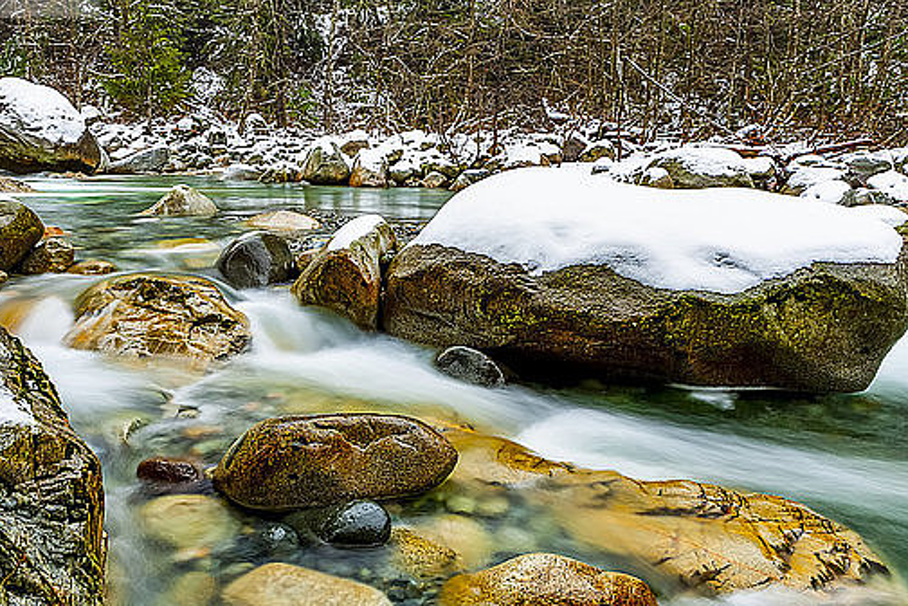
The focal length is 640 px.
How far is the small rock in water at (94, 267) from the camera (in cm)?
458.6
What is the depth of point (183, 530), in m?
1.955
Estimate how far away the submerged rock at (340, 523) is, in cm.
187.5
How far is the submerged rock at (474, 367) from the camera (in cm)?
320.5
